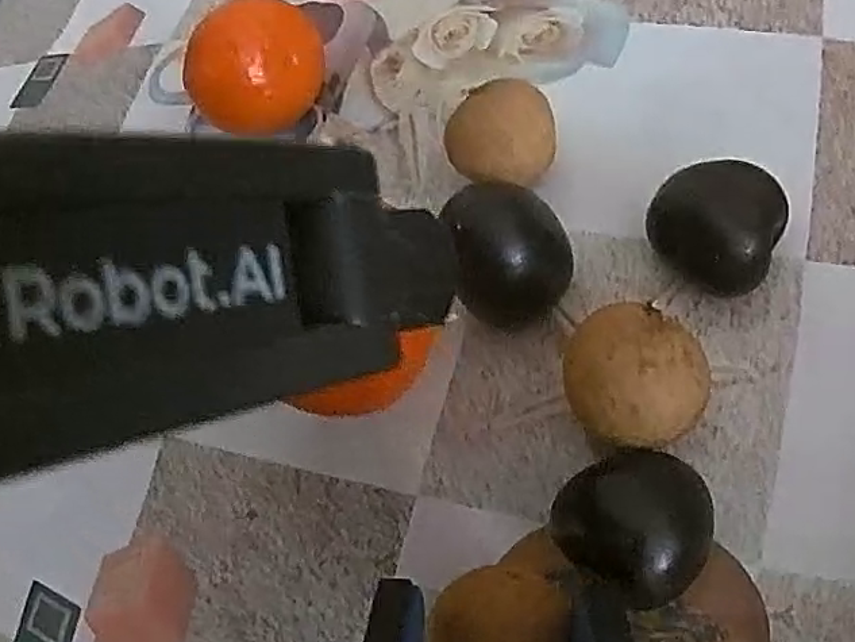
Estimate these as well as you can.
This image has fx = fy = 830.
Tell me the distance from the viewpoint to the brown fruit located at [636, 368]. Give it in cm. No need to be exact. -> 14 cm
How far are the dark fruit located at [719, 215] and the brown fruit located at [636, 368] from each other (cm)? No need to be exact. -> 3 cm
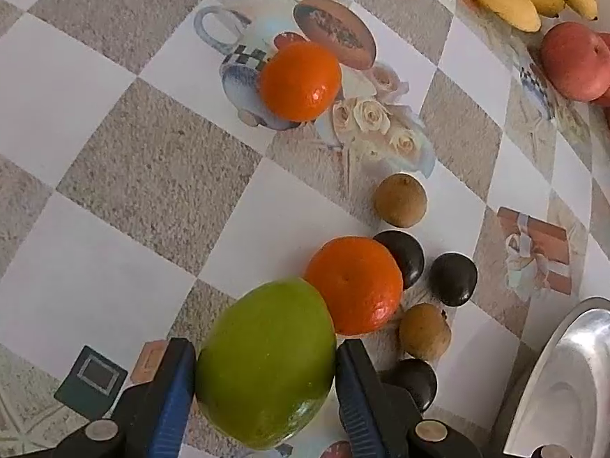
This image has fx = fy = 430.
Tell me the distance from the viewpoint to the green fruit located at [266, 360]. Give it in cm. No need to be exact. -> 11 cm
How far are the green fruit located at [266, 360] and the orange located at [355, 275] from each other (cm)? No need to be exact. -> 6 cm
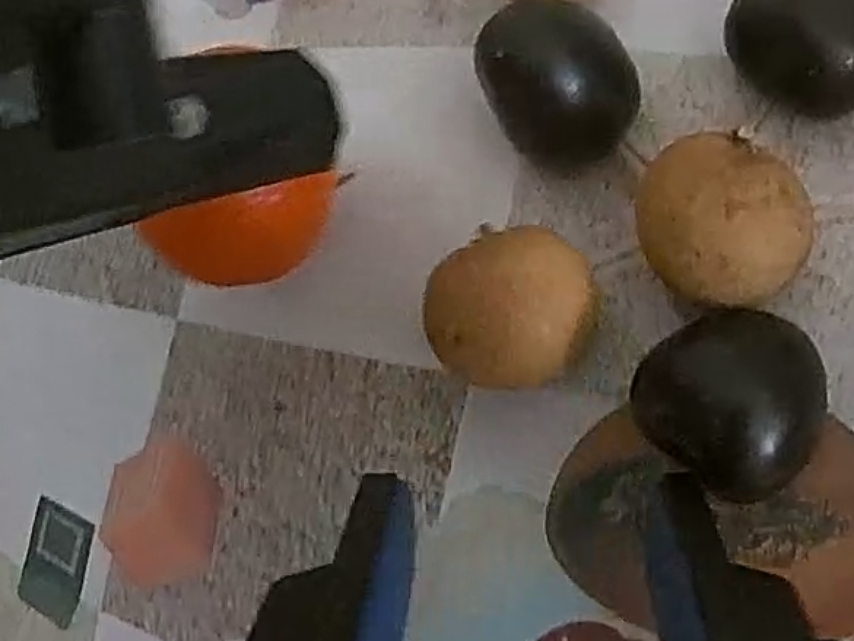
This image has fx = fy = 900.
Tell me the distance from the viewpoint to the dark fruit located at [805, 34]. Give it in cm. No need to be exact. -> 13 cm
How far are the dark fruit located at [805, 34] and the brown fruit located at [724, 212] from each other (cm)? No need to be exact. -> 3 cm
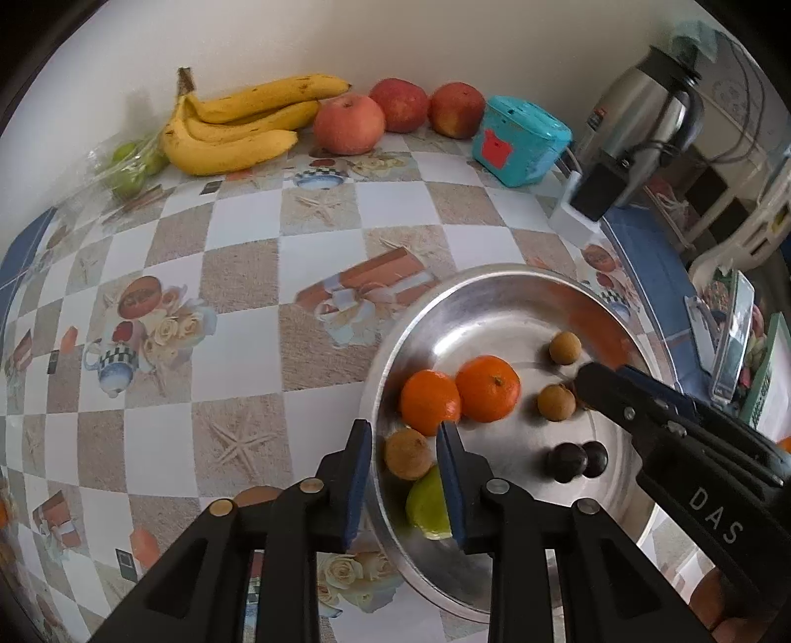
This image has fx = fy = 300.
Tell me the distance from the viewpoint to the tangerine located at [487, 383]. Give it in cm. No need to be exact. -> 16 cm
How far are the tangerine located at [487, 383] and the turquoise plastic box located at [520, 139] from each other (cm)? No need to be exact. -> 24 cm
